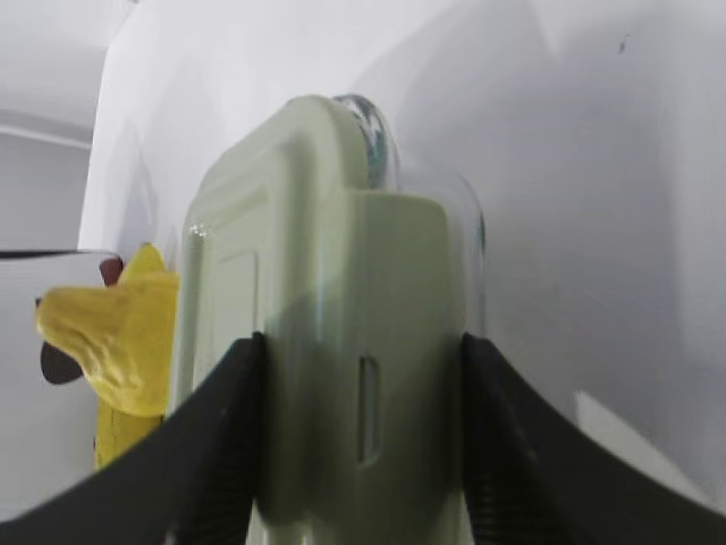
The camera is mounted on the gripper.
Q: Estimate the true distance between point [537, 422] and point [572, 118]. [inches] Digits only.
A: 3.4
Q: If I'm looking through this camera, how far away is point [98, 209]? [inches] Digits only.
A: 27.7
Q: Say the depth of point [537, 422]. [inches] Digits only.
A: 3.2
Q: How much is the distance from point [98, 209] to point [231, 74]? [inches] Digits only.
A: 17.1
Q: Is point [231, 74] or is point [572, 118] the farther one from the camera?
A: point [231, 74]
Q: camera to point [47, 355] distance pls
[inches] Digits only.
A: 16.6
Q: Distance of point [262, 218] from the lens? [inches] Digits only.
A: 5.2
